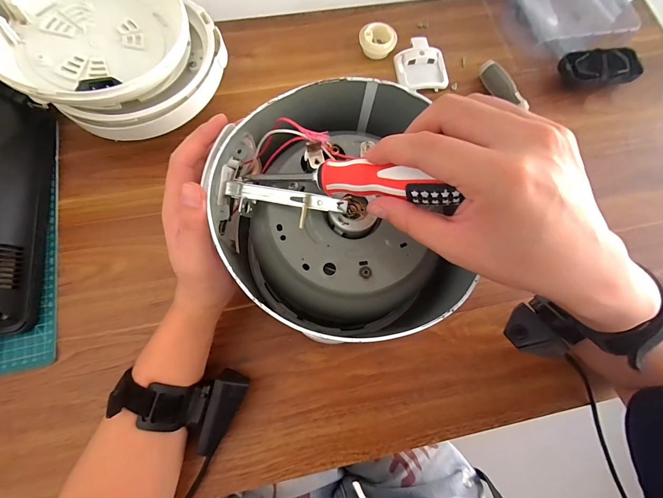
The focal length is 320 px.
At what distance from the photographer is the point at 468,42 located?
502 mm

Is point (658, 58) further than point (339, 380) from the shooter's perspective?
Yes

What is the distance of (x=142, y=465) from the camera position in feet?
0.848

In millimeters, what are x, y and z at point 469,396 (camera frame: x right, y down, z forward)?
(147, 157, 343)

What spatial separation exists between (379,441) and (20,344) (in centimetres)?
39.2

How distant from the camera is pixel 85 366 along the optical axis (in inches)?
13.46

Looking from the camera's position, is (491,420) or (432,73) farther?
(432,73)

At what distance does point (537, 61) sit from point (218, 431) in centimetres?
64.7

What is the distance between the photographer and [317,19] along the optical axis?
49.7 centimetres

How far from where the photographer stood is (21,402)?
324mm

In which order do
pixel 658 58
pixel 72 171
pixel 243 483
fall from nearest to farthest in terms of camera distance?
1. pixel 243 483
2. pixel 72 171
3. pixel 658 58

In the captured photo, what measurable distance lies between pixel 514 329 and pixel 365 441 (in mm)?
186

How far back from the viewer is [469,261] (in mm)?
193

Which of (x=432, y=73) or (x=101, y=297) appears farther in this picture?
(x=432, y=73)

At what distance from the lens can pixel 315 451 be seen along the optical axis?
325mm

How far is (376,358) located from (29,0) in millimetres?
562

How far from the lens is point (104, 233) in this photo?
38.1 centimetres

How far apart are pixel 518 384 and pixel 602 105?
0.440 meters

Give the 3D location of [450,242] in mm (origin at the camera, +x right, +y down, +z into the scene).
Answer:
(71, -4, 192)

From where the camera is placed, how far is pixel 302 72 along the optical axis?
47.6cm

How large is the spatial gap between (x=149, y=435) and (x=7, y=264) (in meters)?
0.255

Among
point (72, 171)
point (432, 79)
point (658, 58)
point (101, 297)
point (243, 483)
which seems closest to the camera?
point (243, 483)

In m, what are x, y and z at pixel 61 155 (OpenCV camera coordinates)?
(-0.341, -0.118, 0.407)
